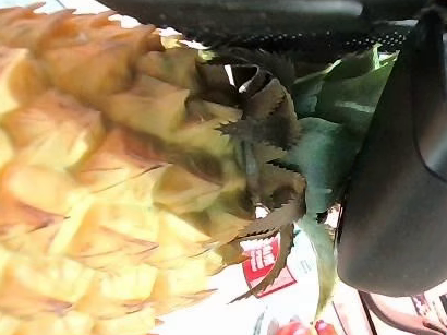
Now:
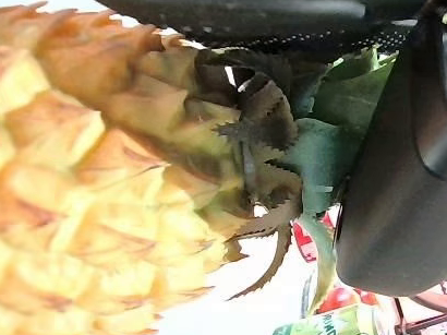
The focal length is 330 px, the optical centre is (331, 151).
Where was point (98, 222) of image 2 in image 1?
moved
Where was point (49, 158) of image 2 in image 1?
moved
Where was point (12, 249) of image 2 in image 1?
moved
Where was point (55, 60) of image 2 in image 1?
moved
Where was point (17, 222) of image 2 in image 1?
moved
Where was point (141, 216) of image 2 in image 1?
moved
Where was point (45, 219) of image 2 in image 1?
moved
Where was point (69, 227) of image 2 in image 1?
moved
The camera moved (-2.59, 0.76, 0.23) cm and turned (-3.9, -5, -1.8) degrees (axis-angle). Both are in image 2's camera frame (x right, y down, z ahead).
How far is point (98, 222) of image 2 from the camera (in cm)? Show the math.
Match in image 1: it moved, so can't triangulate
Depth ≈ 7.4 cm
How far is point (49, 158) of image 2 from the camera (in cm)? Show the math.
Match in image 1: it moved, so can't triangulate
Depth ≈ 7.0 cm
